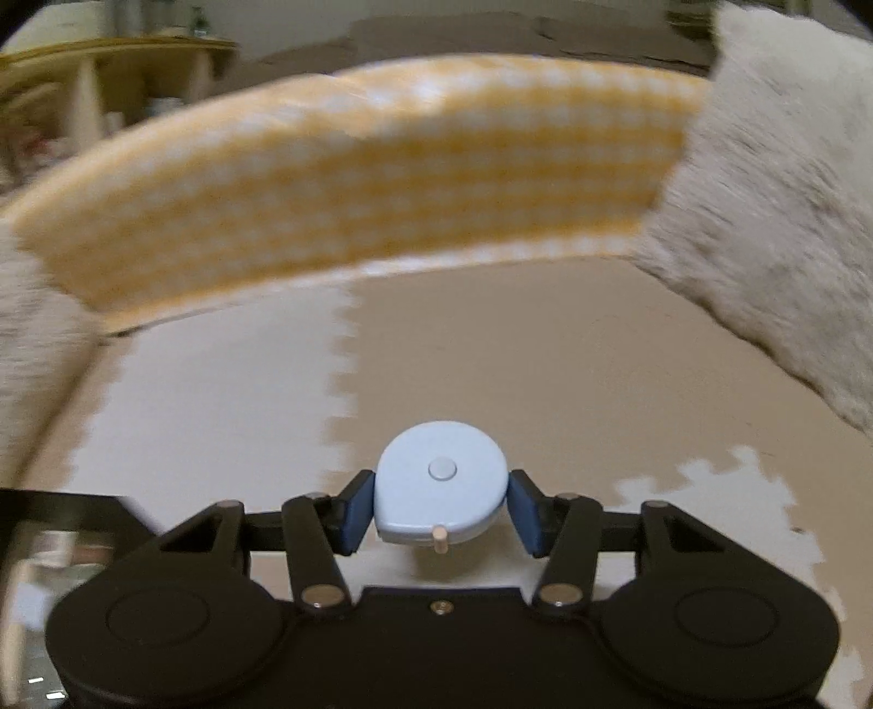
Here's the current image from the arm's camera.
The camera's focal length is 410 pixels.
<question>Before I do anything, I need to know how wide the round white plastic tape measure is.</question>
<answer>4.3 cm</answer>
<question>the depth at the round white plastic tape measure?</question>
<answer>13.1 cm</answer>
